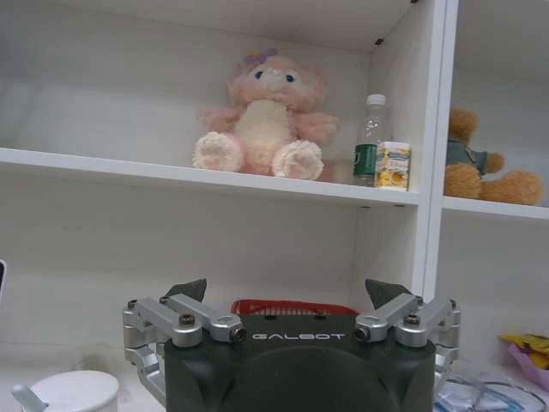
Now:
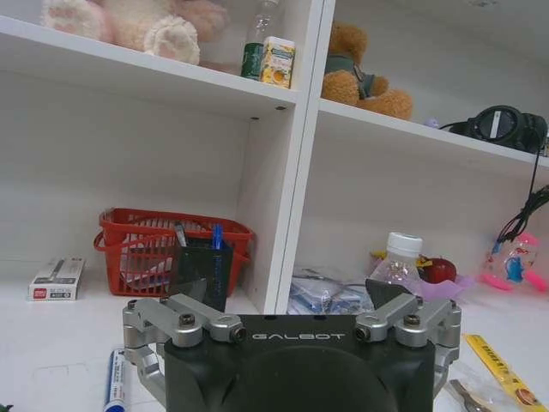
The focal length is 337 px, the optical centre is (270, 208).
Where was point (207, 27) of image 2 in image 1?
[322, 136]
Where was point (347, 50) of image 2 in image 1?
[456, 133]
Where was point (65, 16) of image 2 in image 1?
[213, 153]
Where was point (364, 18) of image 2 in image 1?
[466, 94]
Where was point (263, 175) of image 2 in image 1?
[383, 268]
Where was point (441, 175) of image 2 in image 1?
out of view
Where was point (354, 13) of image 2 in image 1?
[455, 91]
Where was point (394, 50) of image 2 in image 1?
[502, 119]
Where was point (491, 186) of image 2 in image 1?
out of view
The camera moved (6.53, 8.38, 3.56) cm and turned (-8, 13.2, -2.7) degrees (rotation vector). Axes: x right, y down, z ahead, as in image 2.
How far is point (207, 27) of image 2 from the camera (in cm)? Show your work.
In image 1: (322, 136)
Lens distortion: small
With the camera's turn undone = (322, 136) rotated by (8, -13.2, 2.7) degrees = (249, 87)
Shift in y = 87 - 27 = 60 px
Pixels from centre = 87 - 208 = -121 px
Depth = (focal length · move down - pixels from centre · move ahead) / shift = (337 · 8.38 - (-121) · 3.56) / 60 = (2824.06 - (-430.76)) / 60 = 3254.82 / 60 = 54.2 cm
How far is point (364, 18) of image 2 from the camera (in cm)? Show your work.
In image 1: (466, 94)
Lens distortion: small
With the camera's turn undone = (466, 94) rotated by (8, -13.2, 2.7) degrees = (386, 61)
Shift in y = 61 - 18 = 43 px
Pixels from centre = 61 - 208 = -147 px
Depth = (focal length · move down - pixels from centre · move ahead) / shift = (337 · 8.38 - (-147) · 3.56) / 43 = (2824.06 - (-523.32)) / 43 = 3347.38 / 43 = 77.8 cm
